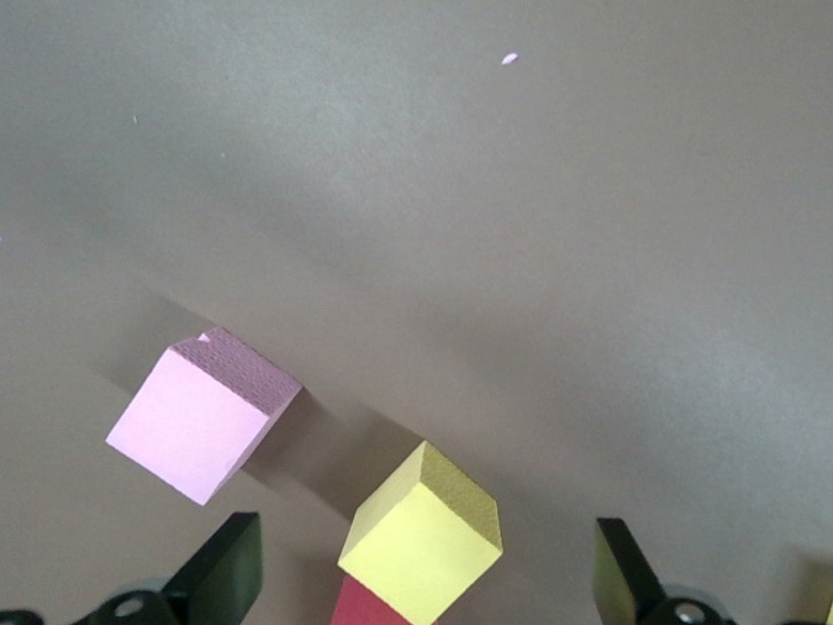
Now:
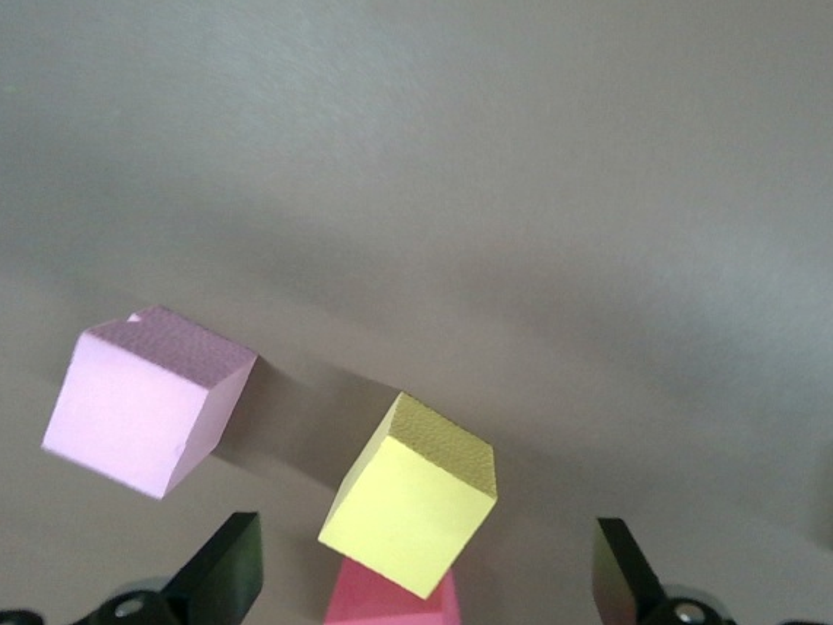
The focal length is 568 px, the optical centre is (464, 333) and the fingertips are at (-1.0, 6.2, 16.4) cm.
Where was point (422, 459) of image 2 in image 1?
[445, 507]
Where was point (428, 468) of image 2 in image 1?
[448, 515]
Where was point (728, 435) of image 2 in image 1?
[703, 524]
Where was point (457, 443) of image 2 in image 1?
[470, 495]
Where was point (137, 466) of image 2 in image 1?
[188, 474]
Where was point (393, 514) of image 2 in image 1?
[410, 552]
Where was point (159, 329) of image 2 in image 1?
[225, 351]
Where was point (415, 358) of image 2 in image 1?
[441, 411]
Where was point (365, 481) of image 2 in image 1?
[390, 518]
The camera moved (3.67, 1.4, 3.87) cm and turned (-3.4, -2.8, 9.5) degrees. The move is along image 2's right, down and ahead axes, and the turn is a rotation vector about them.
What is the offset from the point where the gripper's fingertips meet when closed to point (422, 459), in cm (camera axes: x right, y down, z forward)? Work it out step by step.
Match in image 1: (445, 507)
Lens distortion: small
Corrected for the turn = (445, 507) rotated by (3.4, 2.8, -9.5) degrees = (499, 469)
Parallax in x = 499 - 422 = 77 px
Pixels from centre = 499 - 464 = 35 px
Depth = (focal length * move right - pixels from centre * move ahead) / parallax = (568 * 3.67 - 35 * 3.87) / 77 = (2084.56 - 135.45) / 77 = 1949.11 / 77 = 25.3 cm
Right of the camera = (x - centre x) * depth / focal length = (422 - 464) * 25.3 / 568 = -1.9 cm
Down from the camera = (y - centre y) * depth / focal length = (459 - 333) * 25.3 / 568 = 5.6 cm
Offset = (right, down, depth) - fingertips = (-1.9, 5.6, 25.3) - (-1.0, 6.2, 16.4) = (-0.9, -0.6, 8.9) cm
Between the fingers? no
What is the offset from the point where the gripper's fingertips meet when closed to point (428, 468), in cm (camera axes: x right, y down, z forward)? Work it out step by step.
Match in image 1: (448, 515)
Lens distortion: small
Corrected for the turn = (448, 515) rotated by (3.4, 2.8, -9.5) degrees = (503, 477)
Parallax in x = 503 - 428 = 75 px
Pixels from centre = 503 - 464 = 39 px
Depth = (focal length * move right - pixels from centre * move ahead) / parallax = (568 * 3.67 - 39 * 3.87) / 75 = (2084.56 - 150.93) / 75 = 1933.63 / 75 = 25.8 cm
Right of the camera = (x - centre x) * depth / focal length = (428 - 464) * 25.8 / 568 = -1.6 cm
Down from the camera = (y - centre y) * depth / focal length = (468 - 333) * 25.8 / 568 = 6.1 cm
Offset = (right, down, depth) - fingertips = (-1.6, 6.1, 25.8) - (-1.0, 6.2, 16.4) = (-0.6, -0.1, 9.4) cm
Between the fingers? no
